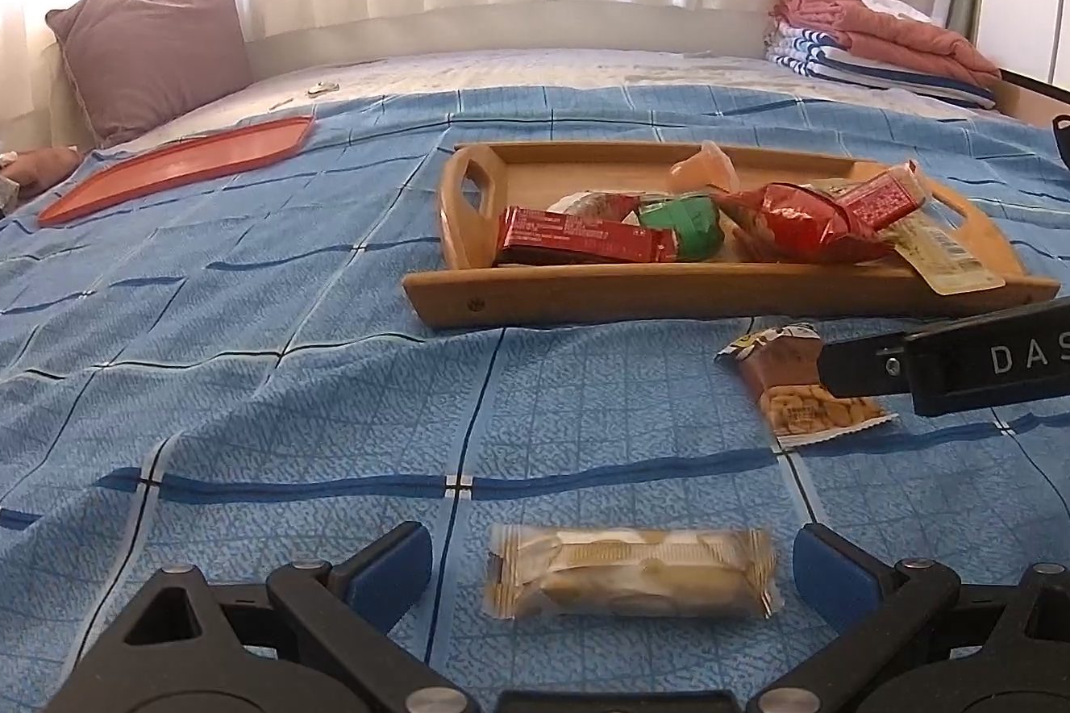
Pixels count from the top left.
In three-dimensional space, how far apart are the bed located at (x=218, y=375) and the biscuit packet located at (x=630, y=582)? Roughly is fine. 20 centimeters
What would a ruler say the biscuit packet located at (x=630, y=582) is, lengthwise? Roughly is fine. 8 centimeters
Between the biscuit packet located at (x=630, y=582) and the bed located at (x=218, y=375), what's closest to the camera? The biscuit packet
